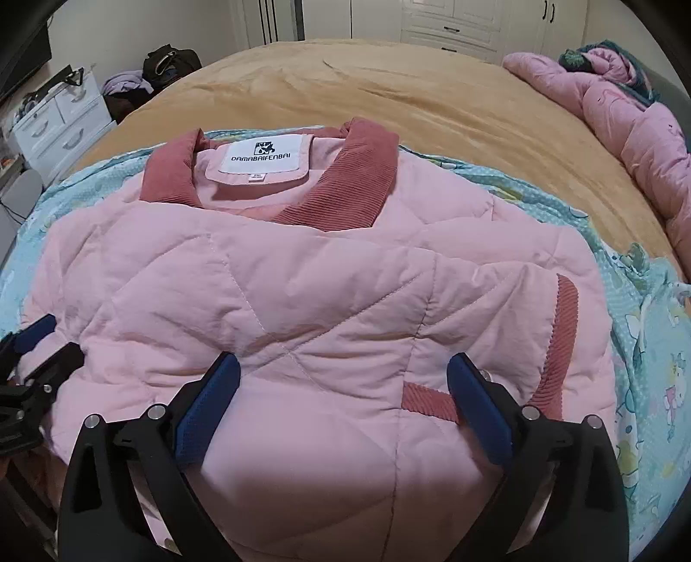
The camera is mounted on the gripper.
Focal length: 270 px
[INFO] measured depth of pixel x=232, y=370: 9.1 cm
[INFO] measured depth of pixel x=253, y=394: 8.9 cm
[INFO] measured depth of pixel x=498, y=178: 22.1 cm
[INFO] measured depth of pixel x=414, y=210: 16.9 cm
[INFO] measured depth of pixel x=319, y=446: 7.5 cm
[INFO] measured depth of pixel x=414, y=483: 6.9 cm
